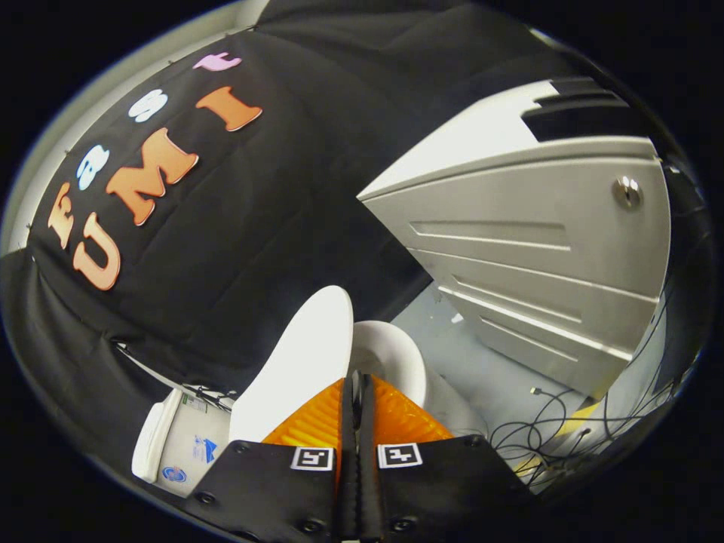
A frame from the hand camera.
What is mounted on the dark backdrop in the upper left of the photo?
Colourful cut-out letters are mounted on the backdrop there.
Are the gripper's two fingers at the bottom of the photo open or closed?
Closed, or nearly so
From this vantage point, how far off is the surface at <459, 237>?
26.7 cm.
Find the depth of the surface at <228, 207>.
83.8 cm.
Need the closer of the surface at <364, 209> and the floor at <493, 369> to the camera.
The floor at <493, 369>.
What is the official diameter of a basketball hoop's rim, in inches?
18 inches
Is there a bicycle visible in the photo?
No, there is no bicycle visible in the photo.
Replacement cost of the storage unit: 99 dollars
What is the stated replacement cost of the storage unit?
The stated replacement cost is 99 dollars.
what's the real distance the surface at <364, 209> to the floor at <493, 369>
85.1 cm.
